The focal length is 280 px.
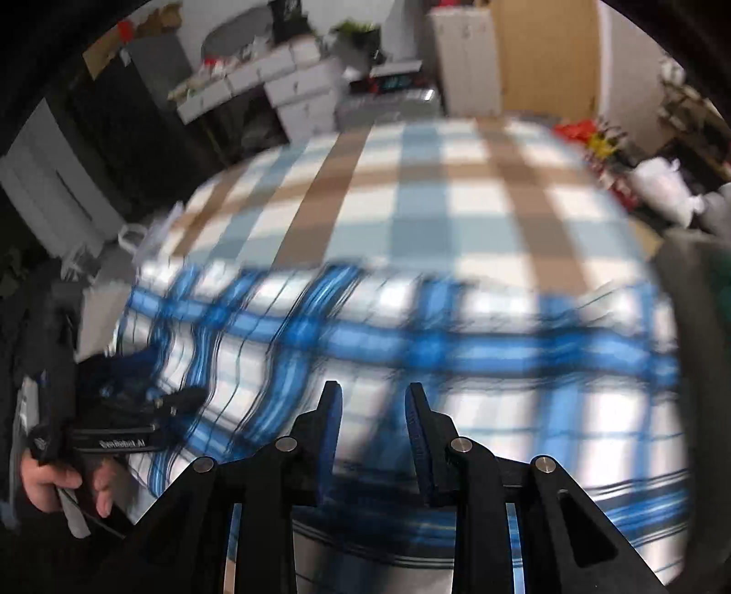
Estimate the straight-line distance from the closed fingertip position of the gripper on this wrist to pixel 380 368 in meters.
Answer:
0.04

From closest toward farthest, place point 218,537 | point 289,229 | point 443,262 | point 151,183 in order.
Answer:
point 218,537, point 443,262, point 289,229, point 151,183

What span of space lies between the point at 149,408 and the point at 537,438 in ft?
0.86

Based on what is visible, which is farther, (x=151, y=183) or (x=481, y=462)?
(x=151, y=183)

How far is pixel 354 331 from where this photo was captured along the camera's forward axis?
0.19m

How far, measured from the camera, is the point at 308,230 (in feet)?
1.01

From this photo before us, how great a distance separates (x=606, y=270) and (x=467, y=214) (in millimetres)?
151

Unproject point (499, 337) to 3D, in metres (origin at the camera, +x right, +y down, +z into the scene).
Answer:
(0.076, 0.012, 0.164)

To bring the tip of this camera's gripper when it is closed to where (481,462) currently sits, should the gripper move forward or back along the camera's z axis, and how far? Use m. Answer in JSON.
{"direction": "back", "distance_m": 0.062}

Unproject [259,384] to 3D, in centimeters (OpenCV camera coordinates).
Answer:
(-8.1, 4.6, 18.3)

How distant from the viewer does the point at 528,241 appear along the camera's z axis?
0.762 feet

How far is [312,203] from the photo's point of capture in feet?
1.12

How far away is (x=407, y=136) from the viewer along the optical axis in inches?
15.89

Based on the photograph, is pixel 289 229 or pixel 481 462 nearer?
pixel 481 462

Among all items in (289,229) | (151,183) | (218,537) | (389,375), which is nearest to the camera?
(218,537)

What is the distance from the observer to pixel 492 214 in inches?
10.24

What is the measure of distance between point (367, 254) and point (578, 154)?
381 millimetres

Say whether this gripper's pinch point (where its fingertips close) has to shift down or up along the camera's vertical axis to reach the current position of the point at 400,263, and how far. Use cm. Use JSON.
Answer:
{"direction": "up", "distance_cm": 8.4}

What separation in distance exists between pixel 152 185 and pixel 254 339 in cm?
208.3

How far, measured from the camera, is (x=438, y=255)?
0.801ft

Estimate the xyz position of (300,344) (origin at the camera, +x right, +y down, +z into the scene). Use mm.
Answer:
(-51, 18, 189)

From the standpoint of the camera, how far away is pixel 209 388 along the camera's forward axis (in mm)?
195

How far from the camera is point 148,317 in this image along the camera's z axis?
241 millimetres

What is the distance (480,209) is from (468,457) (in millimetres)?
261

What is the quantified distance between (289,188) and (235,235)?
0.350 feet

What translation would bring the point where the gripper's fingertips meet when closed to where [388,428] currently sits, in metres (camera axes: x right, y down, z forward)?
(0.006, 0.026, 0.023)

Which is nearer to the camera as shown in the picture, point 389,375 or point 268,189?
point 389,375
